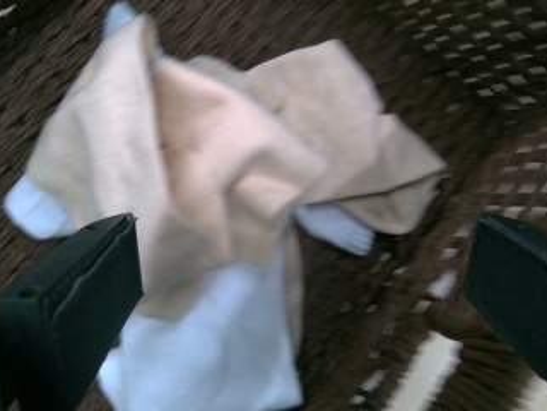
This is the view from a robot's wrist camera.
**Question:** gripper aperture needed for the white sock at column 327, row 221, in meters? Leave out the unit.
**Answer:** 0.018

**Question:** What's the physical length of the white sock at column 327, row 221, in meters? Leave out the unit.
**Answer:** 0.045

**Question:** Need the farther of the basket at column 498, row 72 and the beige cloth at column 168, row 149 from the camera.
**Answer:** basket

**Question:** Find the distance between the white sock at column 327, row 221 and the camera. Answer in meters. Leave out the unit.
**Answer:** 0.201

